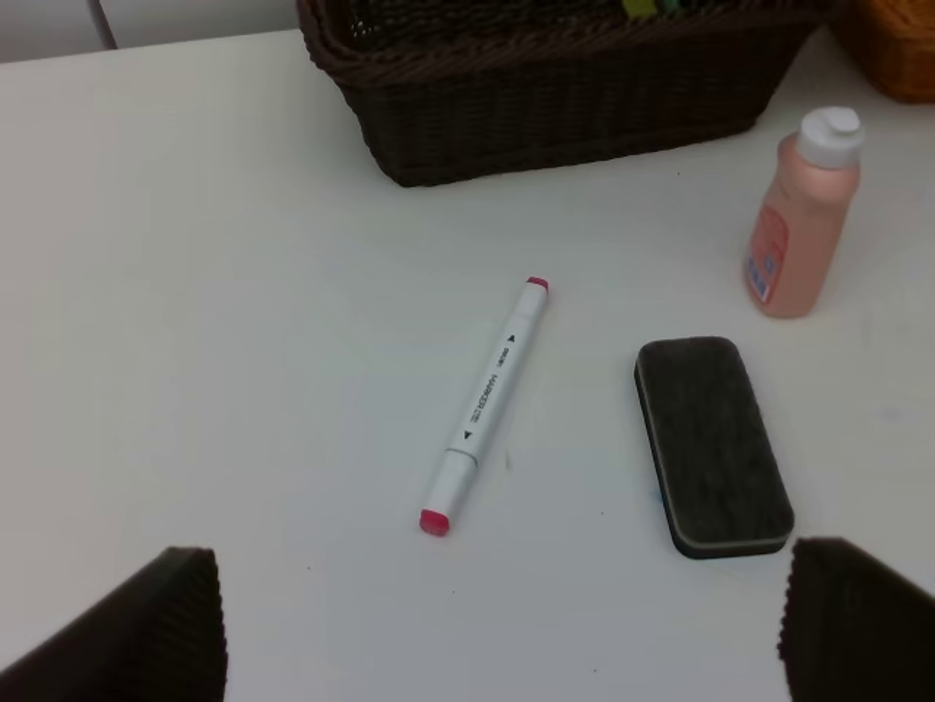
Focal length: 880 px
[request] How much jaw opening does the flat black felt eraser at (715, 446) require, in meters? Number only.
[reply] 0.056
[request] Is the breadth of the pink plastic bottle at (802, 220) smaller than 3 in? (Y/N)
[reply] Y
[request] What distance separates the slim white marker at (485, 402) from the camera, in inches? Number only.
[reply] 17.7
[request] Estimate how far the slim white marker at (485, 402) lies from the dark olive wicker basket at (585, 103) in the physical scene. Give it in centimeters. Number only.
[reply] 19.1
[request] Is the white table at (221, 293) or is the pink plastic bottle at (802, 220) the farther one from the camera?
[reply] white table
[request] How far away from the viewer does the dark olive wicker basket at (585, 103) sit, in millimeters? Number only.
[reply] 514
